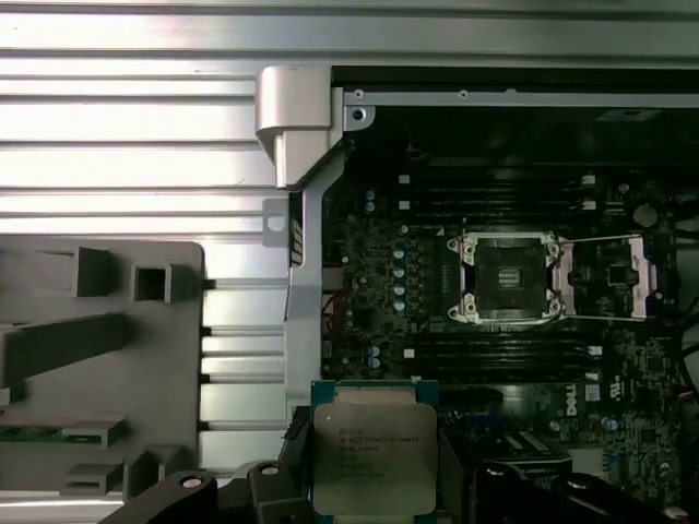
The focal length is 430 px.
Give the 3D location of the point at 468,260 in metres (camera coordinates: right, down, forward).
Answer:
(0.097, -0.006, 0.351)

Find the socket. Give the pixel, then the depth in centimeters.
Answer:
(508, 280), 35.0 centimeters

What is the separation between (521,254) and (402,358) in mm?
128

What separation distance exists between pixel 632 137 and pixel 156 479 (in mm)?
425

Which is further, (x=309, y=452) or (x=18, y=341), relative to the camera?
(x=18, y=341)

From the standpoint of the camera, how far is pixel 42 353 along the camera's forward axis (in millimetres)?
253

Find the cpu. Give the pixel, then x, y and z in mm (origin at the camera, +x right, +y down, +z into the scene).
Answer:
(371,450), at (8, 63, 148)

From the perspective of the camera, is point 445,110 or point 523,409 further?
point 523,409

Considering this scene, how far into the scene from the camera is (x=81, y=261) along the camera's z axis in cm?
32.3

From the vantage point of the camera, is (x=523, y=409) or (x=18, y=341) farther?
(x=523, y=409)

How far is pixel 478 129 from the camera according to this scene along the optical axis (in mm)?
249

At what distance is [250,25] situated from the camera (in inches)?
14.65

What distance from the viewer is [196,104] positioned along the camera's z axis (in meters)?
0.370

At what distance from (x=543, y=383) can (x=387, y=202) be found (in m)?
0.193

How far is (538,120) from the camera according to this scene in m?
0.230

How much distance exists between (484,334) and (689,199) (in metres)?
0.220

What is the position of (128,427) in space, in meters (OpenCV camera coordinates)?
(-0.182, 0.132, 0.355)

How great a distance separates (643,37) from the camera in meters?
0.375

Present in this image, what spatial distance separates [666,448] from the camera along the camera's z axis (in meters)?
0.352
